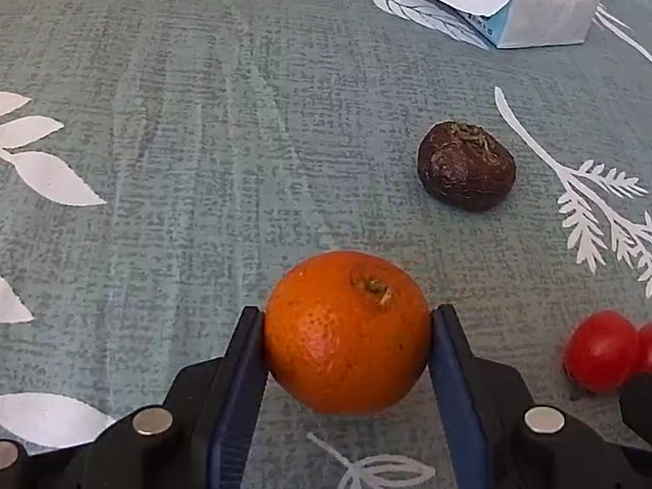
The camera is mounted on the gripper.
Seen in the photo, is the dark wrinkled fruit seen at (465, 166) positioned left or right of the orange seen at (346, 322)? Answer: right
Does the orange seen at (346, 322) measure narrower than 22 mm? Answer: No
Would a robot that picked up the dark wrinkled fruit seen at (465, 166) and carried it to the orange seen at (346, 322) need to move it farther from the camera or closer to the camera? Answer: closer
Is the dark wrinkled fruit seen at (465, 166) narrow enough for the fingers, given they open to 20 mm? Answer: No
